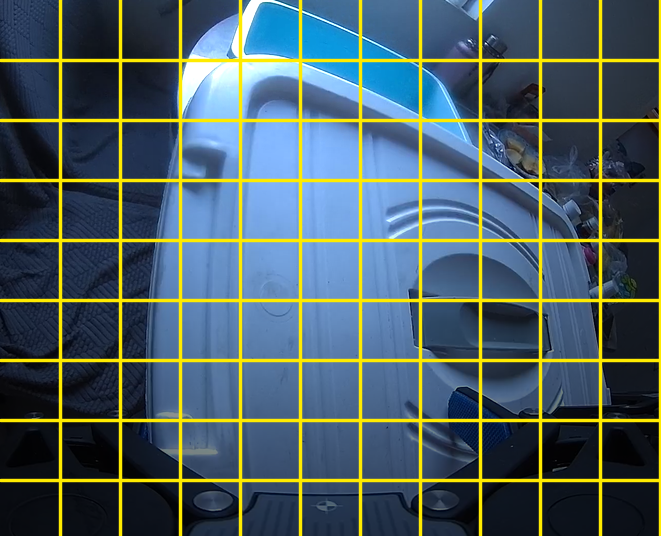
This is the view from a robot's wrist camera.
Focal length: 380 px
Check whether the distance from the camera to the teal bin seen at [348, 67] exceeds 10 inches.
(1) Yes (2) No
1
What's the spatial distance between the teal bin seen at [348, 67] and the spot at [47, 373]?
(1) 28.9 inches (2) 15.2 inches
1
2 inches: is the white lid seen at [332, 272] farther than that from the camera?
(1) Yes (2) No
1
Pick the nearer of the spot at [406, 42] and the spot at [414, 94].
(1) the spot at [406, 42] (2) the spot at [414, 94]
2
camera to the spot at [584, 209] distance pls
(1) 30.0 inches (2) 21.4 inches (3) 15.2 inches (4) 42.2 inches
4
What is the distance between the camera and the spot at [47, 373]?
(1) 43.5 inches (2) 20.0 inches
2
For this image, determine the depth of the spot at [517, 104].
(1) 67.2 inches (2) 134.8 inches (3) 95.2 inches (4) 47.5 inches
4
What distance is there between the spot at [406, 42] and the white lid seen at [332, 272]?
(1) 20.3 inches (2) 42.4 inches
2
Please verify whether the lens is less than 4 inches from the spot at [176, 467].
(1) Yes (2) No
1
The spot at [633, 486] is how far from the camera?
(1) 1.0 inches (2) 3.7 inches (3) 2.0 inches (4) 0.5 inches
3
